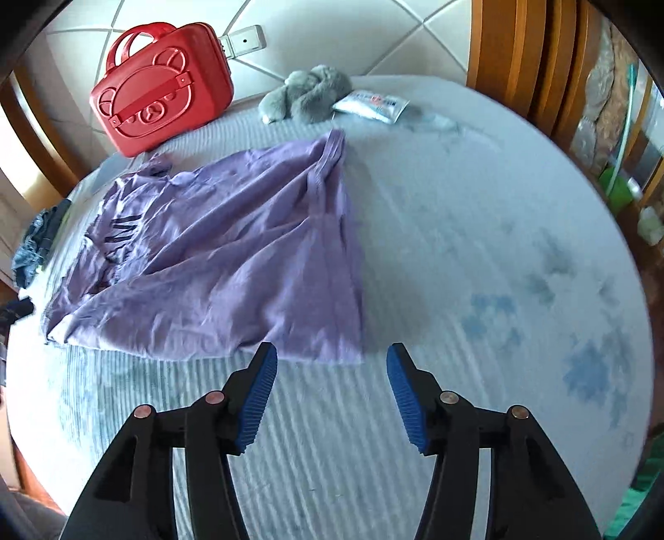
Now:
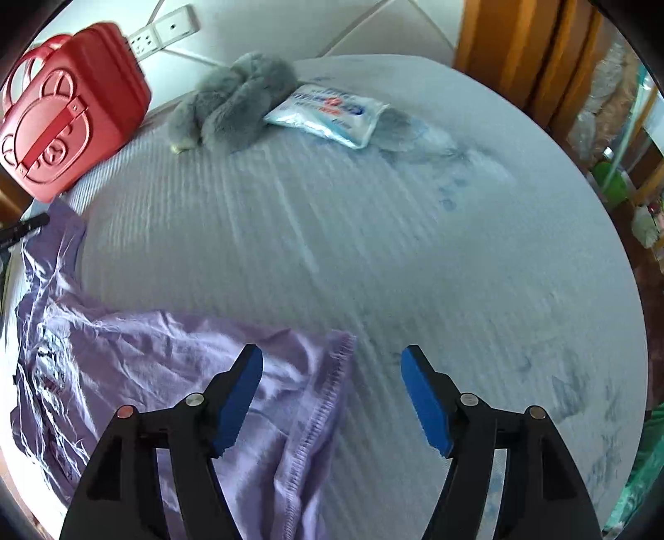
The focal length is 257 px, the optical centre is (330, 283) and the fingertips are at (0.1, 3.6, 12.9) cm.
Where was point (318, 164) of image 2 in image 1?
[367, 130]
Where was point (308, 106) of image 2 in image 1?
[360, 100]
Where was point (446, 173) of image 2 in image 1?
[446, 137]
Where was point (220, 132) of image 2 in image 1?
[305, 110]
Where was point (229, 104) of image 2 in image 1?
[310, 94]
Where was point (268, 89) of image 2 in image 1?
[334, 89]
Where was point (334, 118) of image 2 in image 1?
[377, 107]
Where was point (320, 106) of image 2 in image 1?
[368, 101]
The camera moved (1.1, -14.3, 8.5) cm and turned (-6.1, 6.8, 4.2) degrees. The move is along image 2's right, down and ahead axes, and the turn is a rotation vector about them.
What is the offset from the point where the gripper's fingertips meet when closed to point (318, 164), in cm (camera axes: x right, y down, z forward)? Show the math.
Same point in image 1: (367, 130)
Lens distortion: too large to triangulate
Depth ≈ 19.8 cm
Right of the camera ≈ -0.9 cm
Down from the camera ≈ -9.9 cm
Offset = (right, down, depth) - fingertips = (-0.9, -9.9, 19.8) - (0.1, 3.6, 12.9) = (-1.0, -13.5, 6.9) cm
Would the fingertips close on that exact spot? no
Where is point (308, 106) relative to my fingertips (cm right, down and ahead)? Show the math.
Same point in image 1: (360, 100)
Lens distortion: too large to triangulate
Depth ≈ 19.9 cm
Right of the camera ≈ -2.1 cm
Down from the camera ≈ -16.6 cm
Offset = (right, down, depth) - fingertips = (-2.1, -16.6, 19.9) - (0.1, 3.6, 12.9) = (-2.2, -20.2, 7.0) cm
Would the fingertips close on that exact spot? no
